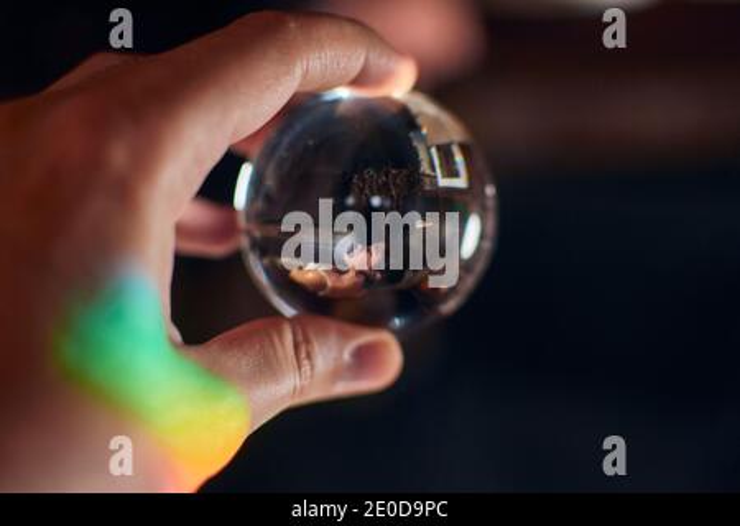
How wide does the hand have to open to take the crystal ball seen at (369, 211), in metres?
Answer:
about 0.060 m
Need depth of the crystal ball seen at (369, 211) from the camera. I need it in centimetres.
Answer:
about 36.9 cm
